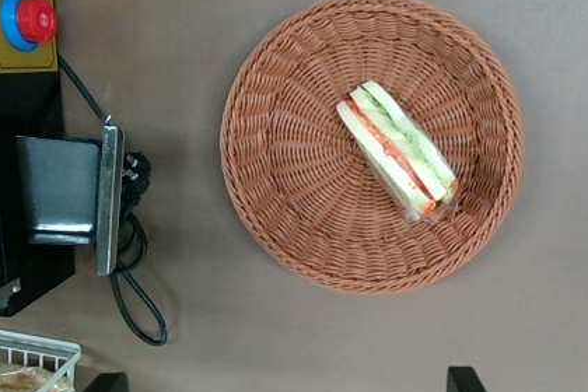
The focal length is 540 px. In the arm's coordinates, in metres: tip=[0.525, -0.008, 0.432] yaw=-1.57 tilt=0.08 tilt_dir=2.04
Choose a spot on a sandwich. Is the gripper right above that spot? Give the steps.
Sandwich: pixel (396, 151)
Spot straight below the gripper: (372, 174)
Gap right in the picture: about 0.022 m
Gap up in the picture: about 0.025 m
Picture right, in the arm's axes = (cos(yaw), sin(yaw)) = (cos(-1.57), sin(-1.57)) = (0.001, -1.000)
Picture up, in the arm's axes = (-sin(yaw), cos(yaw)) = (1.000, 0.001)
Move = gap right * picture right + gap up * picture up = 0.022 * (0.001, -1.000) + 0.025 * (1.000, 0.001) = (0.025, -0.022) m
Target = tip + move = (0.525, -0.008) + (0.025, -0.022) = (0.550, -0.030) m
Length of the move = sqrt(0.025^2 + (-0.022)^2) = 0.033 m
Lined up (within 0.02 m)? 0.033 >= 0.02, so no
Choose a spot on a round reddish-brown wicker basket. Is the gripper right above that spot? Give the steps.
Round reddish-brown wicker basket: pixel (273, 160)
Spot straight below the gripper: (372, 174)
Gap right in the picture: about -0.108 m
Gap up in the picture: about 0.005 m
Picture right, in the arm's axes = (cos(yaw), sin(yaw)) = (cos(-1.57), sin(-1.57)) = (0.001, -1.000)
Picture up, in the arm's axes = (-sin(yaw), cos(yaw)) = (1.000, 0.001)
Move = gap right * picture right + gap up * picture up = -0.108 * (0.001, -1.000) + 0.005 * (1.000, 0.001) = (0.005, 0.108) m
Target = tip + move = (0.525, -0.008) + (0.005, 0.108) = (0.530, 0.100) m
Length of the move = sqrt(0.005^2 + 0.108^2) = 0.108 m
Lined up (within 0.02 m)? 0.108 >= 0.02, so no
